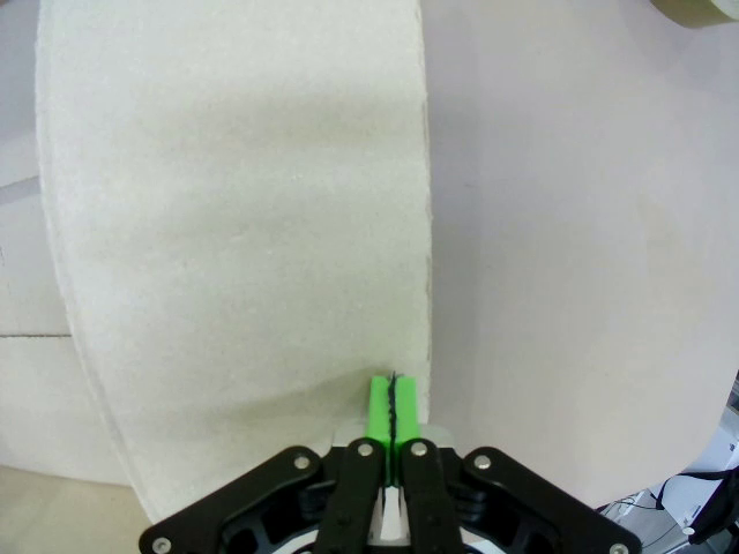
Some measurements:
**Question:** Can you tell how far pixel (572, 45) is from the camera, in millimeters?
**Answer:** About 185 millimeters.

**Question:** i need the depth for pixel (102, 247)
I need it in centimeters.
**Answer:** Pixel (102, 247) sits about 10.5 centimeters away.

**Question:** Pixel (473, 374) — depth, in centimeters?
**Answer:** 24.1 centimeters.

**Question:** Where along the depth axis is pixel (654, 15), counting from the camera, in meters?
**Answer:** Looks like 0.179 meters.

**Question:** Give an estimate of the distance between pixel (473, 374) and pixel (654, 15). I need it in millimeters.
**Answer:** Estimated: 269 millimeters.

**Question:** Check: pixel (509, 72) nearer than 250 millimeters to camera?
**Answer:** yes

